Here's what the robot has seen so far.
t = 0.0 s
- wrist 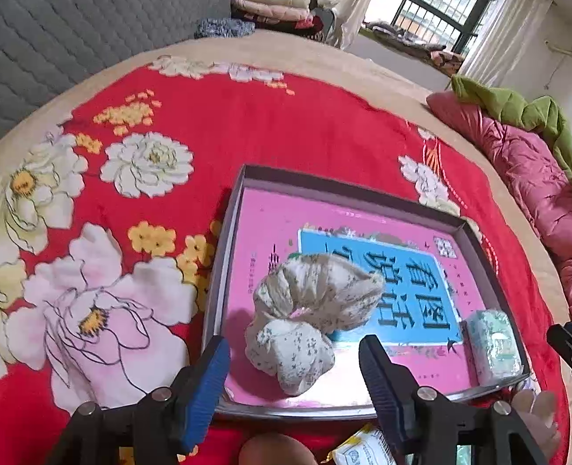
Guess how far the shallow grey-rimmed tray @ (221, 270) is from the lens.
182 millimeters
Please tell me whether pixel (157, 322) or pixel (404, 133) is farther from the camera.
Pixel (404, 133)
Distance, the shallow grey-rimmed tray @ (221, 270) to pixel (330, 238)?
120 millimeters
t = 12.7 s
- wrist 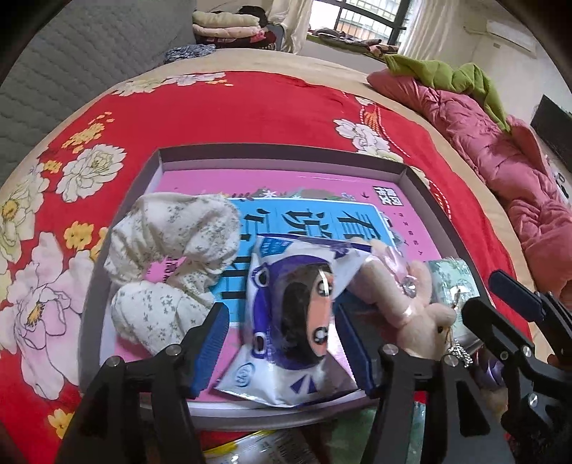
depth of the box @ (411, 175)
234 millimeters
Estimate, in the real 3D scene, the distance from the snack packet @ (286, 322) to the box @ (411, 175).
245 millimeters
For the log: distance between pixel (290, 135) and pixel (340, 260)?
226 millimeters
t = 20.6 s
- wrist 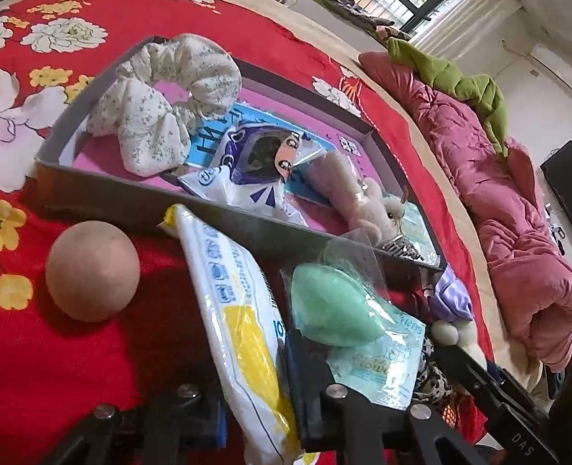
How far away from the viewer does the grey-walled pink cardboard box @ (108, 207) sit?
103 millimeters
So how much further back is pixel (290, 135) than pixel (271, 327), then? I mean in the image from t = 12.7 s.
170 millimeters
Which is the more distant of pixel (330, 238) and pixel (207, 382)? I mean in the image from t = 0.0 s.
Pixel (330, 238)
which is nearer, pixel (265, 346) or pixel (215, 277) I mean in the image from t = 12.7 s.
Pixel (265, 346)
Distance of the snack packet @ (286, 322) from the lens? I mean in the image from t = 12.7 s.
104 millimeters
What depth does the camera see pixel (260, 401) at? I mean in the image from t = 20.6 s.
71 millimeters
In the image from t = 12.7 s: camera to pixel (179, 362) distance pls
66 millimeters
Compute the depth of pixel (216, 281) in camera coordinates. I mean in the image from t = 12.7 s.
129 millimeters
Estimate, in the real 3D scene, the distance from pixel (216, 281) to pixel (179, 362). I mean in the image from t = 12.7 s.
67 millimeters
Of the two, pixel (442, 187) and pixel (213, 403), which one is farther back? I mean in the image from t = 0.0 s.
Pixel (442, 187)
